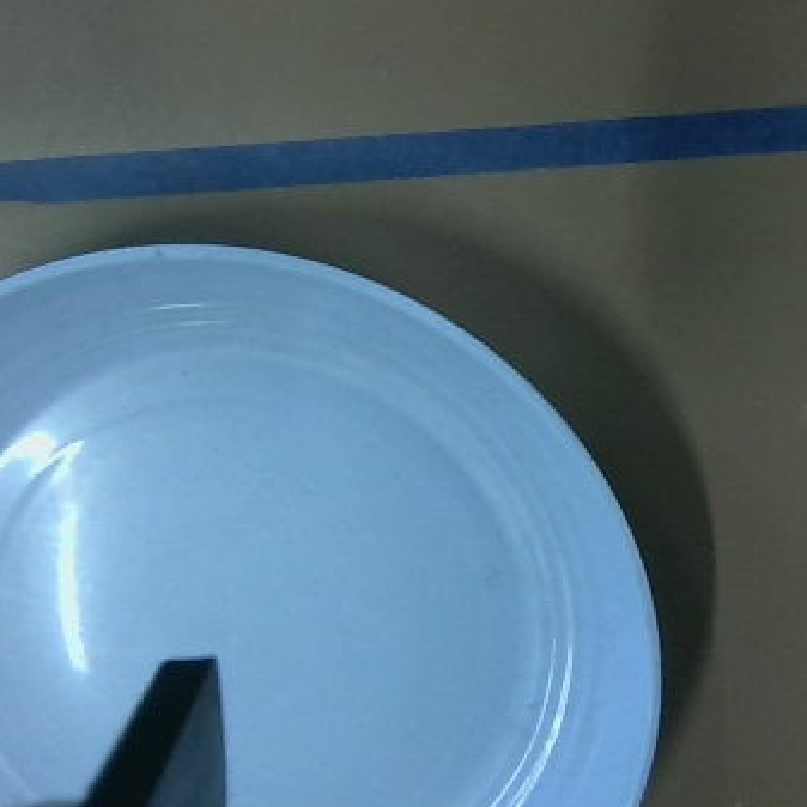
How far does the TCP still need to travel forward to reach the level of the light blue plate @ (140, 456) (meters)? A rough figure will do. Approximately 0.10 m.
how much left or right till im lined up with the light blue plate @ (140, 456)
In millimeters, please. My estimate is 88 mm to the left.
